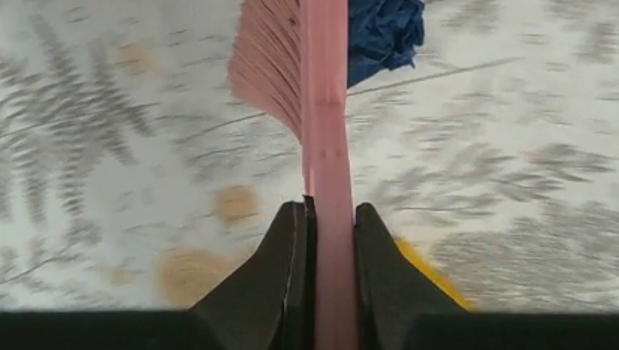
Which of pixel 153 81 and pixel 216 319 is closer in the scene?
pixel 216 319

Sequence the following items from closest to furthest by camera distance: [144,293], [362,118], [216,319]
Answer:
[216,319] < [362,118] < [144,293]

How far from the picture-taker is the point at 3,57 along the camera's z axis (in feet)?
0.953

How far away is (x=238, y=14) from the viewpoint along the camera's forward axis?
0.861 feet

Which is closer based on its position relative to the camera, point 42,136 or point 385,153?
point 385,153

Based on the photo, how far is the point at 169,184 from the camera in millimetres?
310

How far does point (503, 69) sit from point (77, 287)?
0.246 metres

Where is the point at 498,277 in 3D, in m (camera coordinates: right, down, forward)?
(0.091, 0.049, 0.306)

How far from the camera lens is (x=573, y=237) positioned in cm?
28.9

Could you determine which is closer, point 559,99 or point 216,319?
point 216,319

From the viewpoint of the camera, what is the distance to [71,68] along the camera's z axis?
0.288 metres

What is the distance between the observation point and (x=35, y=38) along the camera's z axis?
0.283 metres

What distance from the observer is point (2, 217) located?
0.337 metres

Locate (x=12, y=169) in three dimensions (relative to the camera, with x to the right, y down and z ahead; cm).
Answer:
(-14.4, -0.3, 32.1)

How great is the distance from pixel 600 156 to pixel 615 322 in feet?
0.847

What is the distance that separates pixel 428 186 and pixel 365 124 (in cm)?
4.1

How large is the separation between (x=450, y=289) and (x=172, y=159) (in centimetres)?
14.7

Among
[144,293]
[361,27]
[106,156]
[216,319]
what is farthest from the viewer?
[144,293]

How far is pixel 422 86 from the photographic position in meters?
0.265

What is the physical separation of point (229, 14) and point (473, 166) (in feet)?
0.404

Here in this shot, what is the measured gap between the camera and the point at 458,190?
28.7 cm

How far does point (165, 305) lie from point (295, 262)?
26.2 centimetres

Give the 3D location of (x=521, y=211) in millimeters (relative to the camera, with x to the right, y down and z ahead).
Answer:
(96, 16, 287)
